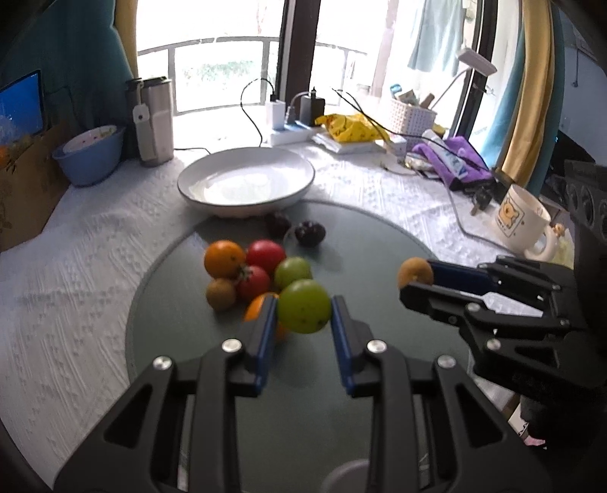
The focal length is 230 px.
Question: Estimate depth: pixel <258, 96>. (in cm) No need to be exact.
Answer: Looks like 163 centimeters.

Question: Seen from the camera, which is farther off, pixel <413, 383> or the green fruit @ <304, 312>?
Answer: My answer is the green fruit @ <304, 312>.

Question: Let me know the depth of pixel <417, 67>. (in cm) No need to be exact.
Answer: Its depth is about 115 centimeters.

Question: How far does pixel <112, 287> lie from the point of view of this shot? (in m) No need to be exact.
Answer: 0.17 meters.

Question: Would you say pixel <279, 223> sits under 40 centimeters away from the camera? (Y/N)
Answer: Y

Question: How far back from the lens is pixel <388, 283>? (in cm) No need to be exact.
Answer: 21 centimeters, roughly.

